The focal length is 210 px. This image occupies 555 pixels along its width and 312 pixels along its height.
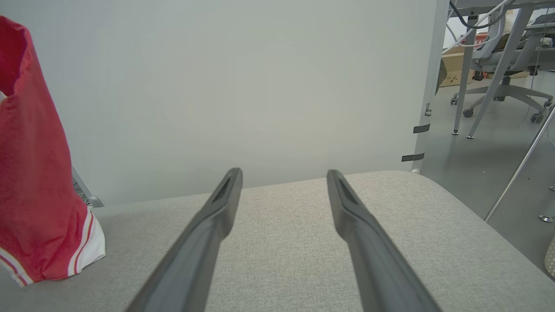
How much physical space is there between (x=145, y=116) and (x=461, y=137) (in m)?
1.710

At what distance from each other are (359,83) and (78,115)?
83.9 cm

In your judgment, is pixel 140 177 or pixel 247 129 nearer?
pixel 247 129

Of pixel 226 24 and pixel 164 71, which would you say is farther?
pixel 164 71

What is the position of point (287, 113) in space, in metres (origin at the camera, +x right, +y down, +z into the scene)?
(0.029, -0.118, 0.599)

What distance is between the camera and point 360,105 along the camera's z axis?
57.7cm

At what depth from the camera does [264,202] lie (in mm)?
430

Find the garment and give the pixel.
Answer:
[34, 194]

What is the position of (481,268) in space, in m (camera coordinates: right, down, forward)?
(0.255, 0.142, 0.252)

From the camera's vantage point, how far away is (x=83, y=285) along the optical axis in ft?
0.986

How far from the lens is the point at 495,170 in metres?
0.984

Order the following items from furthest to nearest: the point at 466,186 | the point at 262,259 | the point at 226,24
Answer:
the point at 466,186 → the point at 226,24 → the point at 262,259

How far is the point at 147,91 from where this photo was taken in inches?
23.23

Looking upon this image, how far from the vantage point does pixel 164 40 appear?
0.523m

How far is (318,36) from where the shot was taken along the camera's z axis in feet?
1.666

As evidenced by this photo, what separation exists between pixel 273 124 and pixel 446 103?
79.30 inches

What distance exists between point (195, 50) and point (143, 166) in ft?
1.419

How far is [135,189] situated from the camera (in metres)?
0.764
